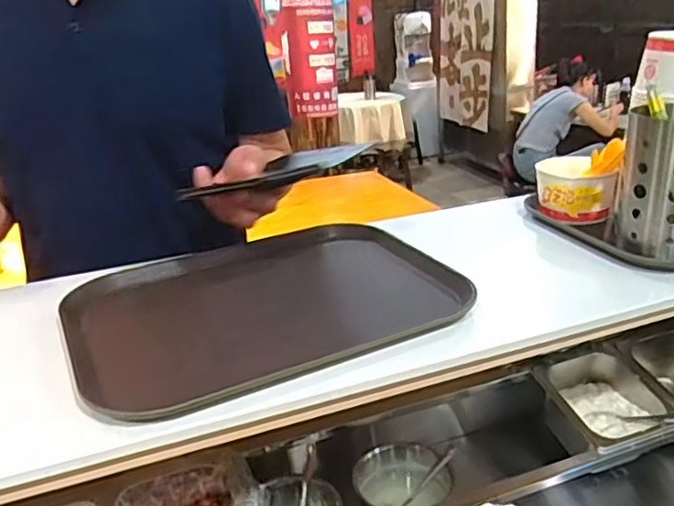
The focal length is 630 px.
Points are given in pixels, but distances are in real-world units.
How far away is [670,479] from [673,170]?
60.6cm

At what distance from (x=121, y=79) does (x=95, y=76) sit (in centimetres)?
3.4

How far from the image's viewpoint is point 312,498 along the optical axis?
0.84m

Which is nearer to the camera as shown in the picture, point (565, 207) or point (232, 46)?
point (565, 207)

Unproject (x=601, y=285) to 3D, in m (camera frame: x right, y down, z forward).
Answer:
(0.324, 0.040, 0.757)

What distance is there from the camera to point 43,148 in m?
0.86

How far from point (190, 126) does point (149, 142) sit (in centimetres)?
6.9

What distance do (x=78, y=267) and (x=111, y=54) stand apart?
11.48 inches

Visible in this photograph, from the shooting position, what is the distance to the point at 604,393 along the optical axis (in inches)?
39.70

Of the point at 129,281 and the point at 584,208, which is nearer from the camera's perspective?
the point at 129,281

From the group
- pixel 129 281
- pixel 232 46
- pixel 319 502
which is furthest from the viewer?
pixel 232 46

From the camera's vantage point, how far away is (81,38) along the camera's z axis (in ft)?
2.78

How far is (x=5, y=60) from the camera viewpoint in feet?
2.82

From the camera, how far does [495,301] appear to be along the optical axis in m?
0.86

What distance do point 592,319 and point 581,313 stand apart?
14 mm

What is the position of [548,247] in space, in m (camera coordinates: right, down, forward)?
(0.278, -0.008, 0.817)

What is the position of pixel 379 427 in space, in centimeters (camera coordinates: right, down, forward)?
(7.9, 32.1, 115.0)

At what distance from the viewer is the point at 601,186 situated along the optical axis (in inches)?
32.72

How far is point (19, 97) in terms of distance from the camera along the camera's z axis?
864mm

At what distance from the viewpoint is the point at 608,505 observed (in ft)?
3.31

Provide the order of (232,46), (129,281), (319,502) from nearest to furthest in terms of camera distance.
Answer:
(129,281) < (319,502) < (232,46)

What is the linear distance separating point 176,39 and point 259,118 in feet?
0.61

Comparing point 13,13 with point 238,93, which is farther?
point 238,93
